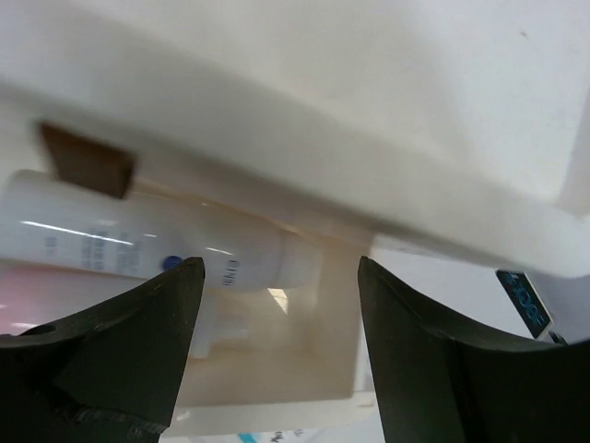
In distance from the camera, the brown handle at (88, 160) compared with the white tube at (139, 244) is closer.
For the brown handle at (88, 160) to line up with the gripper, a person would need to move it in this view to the right.
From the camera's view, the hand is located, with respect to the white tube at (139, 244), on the right.
